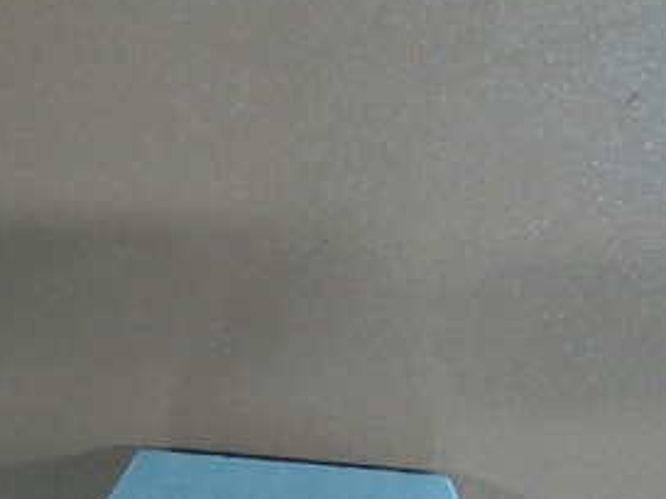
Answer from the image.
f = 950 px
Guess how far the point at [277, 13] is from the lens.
It's about 0.178 meters away.
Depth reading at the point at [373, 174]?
Estimated at 0.179 meters.
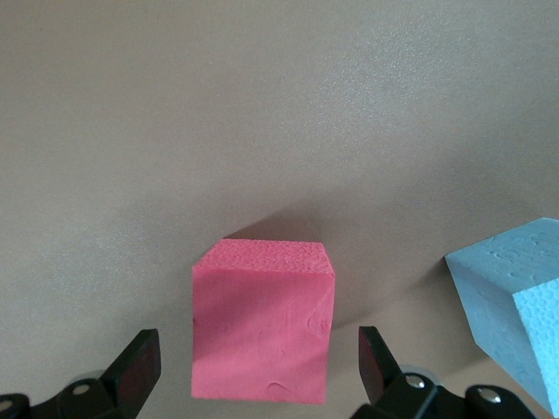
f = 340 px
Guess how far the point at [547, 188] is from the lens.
It's about 0.189 meters away.
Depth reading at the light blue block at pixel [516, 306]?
Estimated at 0.140 meters.
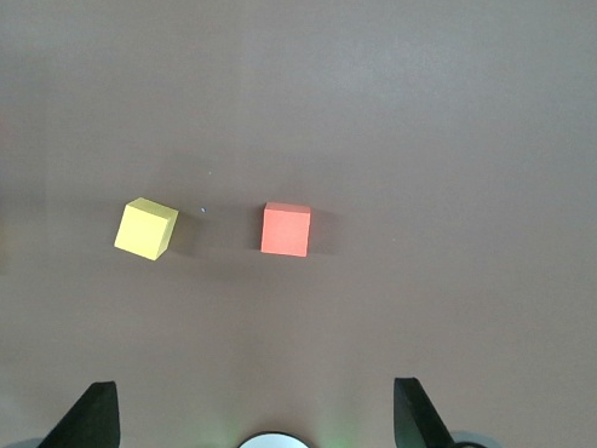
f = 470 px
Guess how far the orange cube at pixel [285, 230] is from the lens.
It's about 0.628 meters away.
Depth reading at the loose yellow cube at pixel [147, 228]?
Estimated at 0.627 meters.
